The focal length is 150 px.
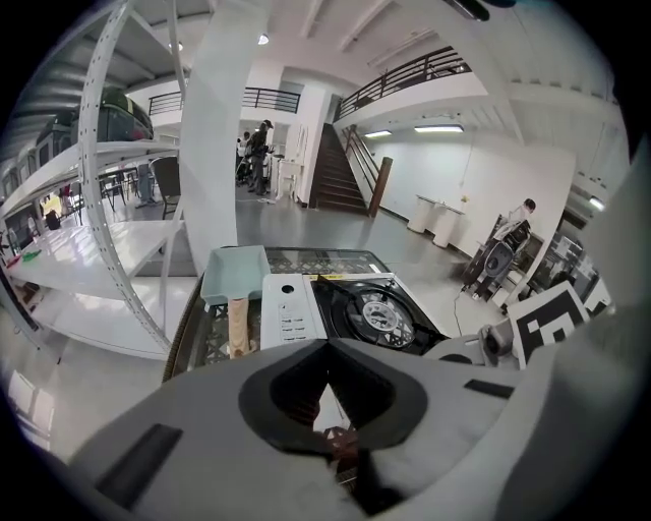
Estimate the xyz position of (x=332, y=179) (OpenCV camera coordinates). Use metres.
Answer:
(0.139, -1.800, 3.174)

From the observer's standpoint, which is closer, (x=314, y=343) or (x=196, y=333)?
(x=314, y=343)

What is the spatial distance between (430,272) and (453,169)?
2.308 meters

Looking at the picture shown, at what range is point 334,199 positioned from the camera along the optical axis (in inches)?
118.66

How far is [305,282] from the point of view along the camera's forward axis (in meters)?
0.299

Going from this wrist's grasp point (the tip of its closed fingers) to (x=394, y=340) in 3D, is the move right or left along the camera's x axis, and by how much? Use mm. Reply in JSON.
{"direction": "right", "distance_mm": 101}

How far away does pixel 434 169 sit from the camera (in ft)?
8.480

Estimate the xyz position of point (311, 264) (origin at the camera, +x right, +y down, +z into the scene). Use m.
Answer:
(-0.049, 0.014, 0.527)

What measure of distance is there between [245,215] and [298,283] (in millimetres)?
2231

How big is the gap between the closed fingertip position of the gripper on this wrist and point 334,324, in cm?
12.6

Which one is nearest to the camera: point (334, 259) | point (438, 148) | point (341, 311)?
point (341, 311)

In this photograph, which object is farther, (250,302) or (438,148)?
(438,148)

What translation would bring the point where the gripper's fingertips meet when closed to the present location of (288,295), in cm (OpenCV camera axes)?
(-7.3, 0.9, 14.8)

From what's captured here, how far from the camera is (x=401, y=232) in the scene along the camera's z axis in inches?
104.12

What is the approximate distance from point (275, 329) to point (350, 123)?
5.420 meters

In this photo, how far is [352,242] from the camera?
1914mm

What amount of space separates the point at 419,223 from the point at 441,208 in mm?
537

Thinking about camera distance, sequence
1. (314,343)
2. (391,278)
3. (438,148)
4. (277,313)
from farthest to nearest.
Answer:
(438,148) → (391,278) → (277,313) → (314,343)

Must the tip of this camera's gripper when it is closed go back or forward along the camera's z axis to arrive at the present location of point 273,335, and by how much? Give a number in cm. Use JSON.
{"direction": "forward", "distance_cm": 7.9}

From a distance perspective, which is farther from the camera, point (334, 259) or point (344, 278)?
point (334, 259)

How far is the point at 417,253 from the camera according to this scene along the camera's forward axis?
1998 mm

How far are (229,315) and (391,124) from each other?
5.000 metres

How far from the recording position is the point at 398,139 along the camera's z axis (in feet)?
10.614

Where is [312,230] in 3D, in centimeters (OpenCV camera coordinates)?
(-17.5, -39.6, 200.8)

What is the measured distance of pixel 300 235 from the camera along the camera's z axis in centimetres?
184.1

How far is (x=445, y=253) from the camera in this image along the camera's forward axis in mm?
2213

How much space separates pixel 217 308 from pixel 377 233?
2384 millimetres
